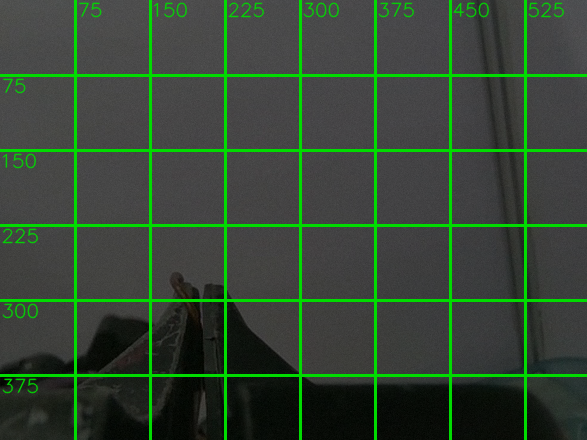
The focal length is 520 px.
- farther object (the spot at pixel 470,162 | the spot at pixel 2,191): spot at pixel 470,162
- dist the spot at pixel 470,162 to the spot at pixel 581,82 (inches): 7.8
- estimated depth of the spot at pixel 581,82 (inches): 28.9
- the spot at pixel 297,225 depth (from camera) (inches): 32.8
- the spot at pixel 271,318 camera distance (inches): 33.6
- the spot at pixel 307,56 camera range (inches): 30.8
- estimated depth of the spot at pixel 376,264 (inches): 34.7
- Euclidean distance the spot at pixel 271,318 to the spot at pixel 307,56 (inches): 16.4
